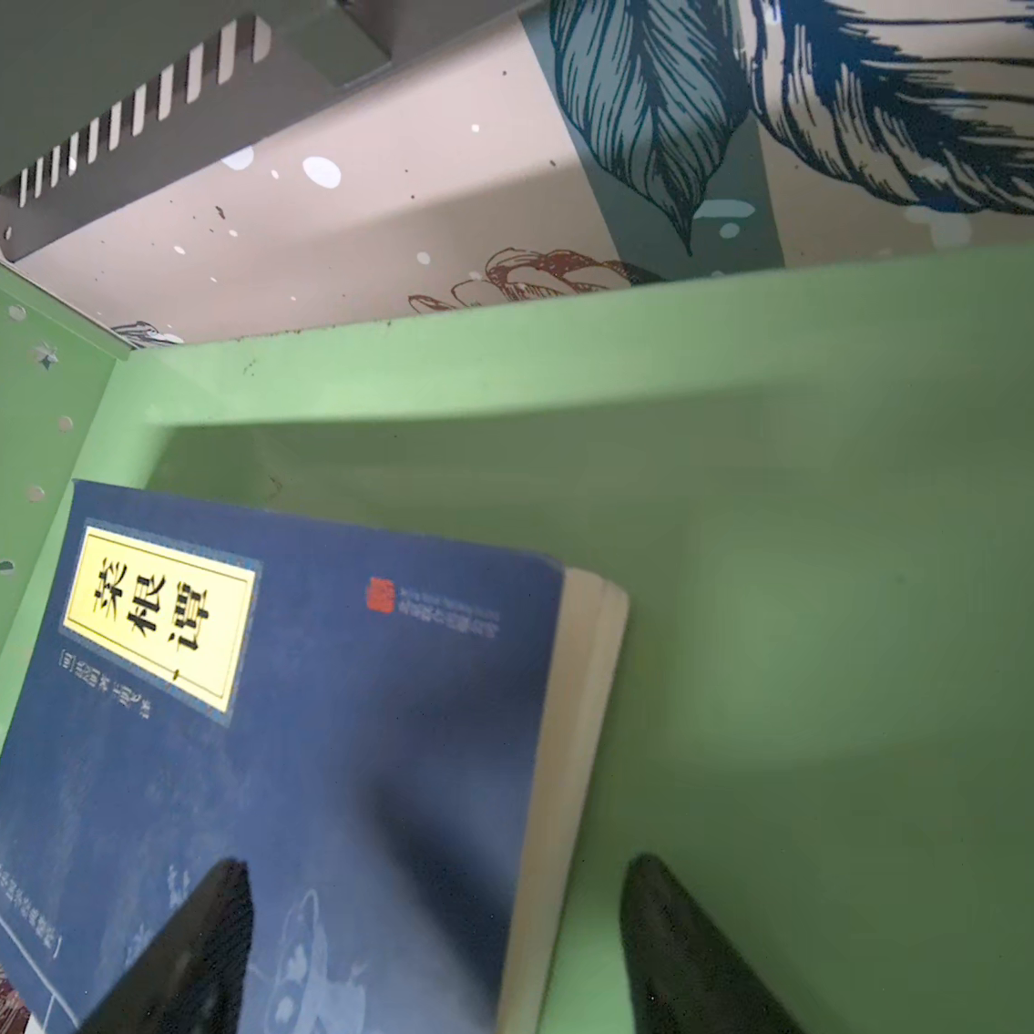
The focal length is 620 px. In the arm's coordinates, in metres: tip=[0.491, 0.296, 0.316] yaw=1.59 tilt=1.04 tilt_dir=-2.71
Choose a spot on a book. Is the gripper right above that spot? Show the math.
Book: pixel (317, 700)
Going straight down, the gripper lands at: (442, 887)
Error right in the image: about -0.027 m
Error up in the image: about 0.031 m
Image right, in the arm's axes = (cos(yaw), sin(yaw)) = (cos(1.59), sin(1.59)) = (-0.019, 1.000)
Image up, in the arm's axes = (-sin(yaw), cos(yaw)) = (-1.000, -0.019)
Move = error right * image right + error up * image up = -0.027 * (-0.019, 1.000) + 0.031 * (-1.000, -0.019) = (-0.030, -0.028) m
Target = tip + move = (0.491, 0.296) + (-0.030, -0.028) = (0.461, 0.268) m
Distance to move = sqrt((-0.030)^2 + (-0.028)^2) = 0.041 m
Lined up (within 0.02 m)? 0.041 >= 0.02, so no
